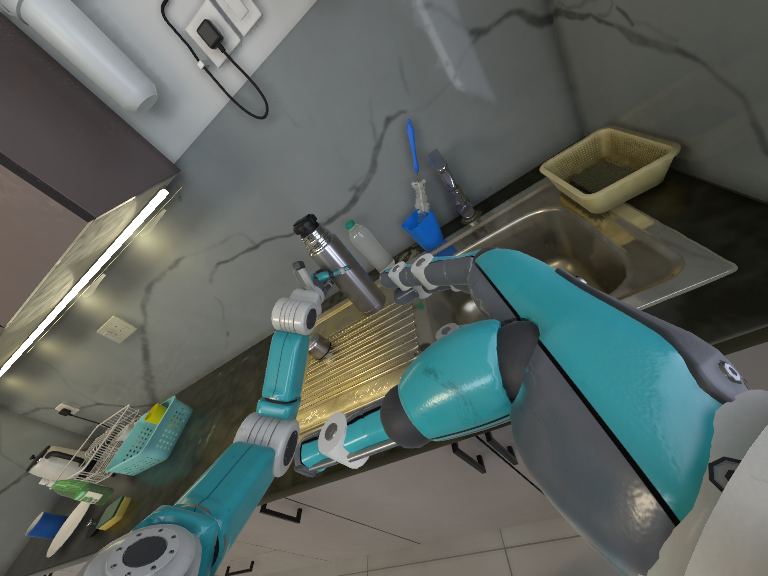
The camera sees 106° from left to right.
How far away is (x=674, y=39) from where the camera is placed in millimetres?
406

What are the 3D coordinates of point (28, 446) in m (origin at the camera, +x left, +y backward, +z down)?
(1.874, -1.529, 0.836)

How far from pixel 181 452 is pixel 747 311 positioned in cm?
143.8

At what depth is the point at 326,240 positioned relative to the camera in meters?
0.56

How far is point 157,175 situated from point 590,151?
1046 mm

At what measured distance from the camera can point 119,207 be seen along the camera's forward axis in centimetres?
62.8

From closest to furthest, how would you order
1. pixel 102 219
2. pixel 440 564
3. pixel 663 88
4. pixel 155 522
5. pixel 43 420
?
pixel 155 522, pixel 663 88, pixel 102 219, pixel 440 564, pixel 43 420

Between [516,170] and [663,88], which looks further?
[516,170]

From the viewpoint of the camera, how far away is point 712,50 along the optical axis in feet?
1.21

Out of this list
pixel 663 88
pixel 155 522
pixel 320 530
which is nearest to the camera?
pixel 155 522

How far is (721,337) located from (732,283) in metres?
0.08

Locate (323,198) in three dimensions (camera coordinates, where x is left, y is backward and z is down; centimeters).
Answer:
(18.0, -86.2, -26.6)

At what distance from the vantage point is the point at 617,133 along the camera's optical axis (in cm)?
61.1

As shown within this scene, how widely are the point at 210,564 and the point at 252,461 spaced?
0.10 metres

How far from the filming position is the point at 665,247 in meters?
0.46

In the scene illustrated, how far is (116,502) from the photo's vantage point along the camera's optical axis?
1001mm

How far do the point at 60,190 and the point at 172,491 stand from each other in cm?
87.8

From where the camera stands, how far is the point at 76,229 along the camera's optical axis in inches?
21.77

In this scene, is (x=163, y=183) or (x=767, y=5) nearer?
(x=767, y=5)

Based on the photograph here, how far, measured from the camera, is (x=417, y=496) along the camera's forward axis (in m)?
0.75

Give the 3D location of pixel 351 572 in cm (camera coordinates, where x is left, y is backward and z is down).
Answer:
(14.0, -124.8, 122.4)

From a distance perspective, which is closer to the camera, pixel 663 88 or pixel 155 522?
pixel 155 522

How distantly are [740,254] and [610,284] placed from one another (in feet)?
0.74
